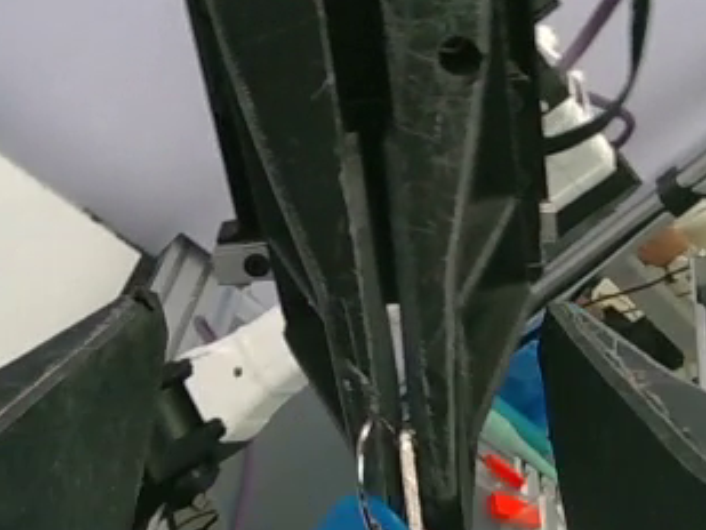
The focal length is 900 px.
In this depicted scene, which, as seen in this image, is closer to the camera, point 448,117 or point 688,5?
point 448,117

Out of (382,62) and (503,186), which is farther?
(503,186)

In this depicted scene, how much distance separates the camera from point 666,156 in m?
0.797

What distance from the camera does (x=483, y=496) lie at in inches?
40.49

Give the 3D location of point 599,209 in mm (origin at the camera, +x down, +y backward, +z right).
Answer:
(-34, -529, 147)

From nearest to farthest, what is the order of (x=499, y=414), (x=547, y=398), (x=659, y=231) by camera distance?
(x=547, y=398), (x=659, y=231), (x=499, y=414)

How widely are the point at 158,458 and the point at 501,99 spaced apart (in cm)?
48.5

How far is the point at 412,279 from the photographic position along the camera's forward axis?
0.147 metres

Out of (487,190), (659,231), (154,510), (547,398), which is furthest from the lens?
(659,231)

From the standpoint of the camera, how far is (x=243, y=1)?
0.520 ft

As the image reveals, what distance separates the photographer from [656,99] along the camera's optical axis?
0.768 metres

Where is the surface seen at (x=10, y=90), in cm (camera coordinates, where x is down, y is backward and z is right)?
(-16.6, -85.1, -32.5)

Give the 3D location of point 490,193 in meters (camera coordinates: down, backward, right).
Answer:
(-0.015, -0.188, 0.029)

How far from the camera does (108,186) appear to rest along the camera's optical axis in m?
0.900

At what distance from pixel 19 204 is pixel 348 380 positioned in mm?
741

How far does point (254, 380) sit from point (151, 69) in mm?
358

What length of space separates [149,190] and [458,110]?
777mm

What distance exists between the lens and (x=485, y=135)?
184mm

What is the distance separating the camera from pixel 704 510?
7.4cm

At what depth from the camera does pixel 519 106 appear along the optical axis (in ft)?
0.626

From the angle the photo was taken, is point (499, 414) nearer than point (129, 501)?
No

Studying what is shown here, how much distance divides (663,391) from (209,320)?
0.810 m

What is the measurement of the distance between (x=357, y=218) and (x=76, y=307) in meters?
0.683
